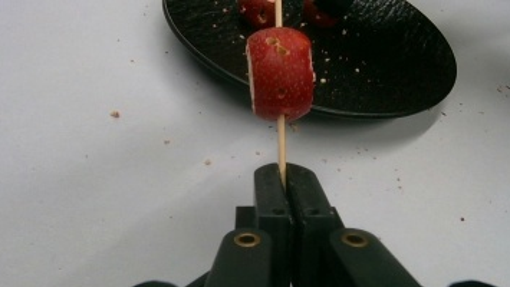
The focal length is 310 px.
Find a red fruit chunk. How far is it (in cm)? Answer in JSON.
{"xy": [279, 46], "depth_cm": 8.3}
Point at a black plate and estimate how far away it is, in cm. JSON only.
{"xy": [382, 55], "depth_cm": 22.8}
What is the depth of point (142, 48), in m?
0.20
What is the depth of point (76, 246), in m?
0.12
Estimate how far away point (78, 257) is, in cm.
11.8
